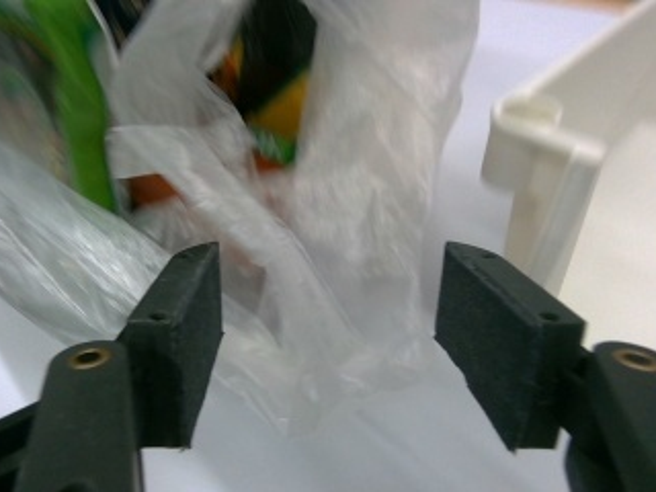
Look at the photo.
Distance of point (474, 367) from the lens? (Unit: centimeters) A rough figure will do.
9 centimeters or so.
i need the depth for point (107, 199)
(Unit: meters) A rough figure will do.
It's about 0.14 meters away.
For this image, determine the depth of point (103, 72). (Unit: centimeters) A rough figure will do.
I'd say 12 centimeters.
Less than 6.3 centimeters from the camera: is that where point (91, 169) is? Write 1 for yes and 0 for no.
0
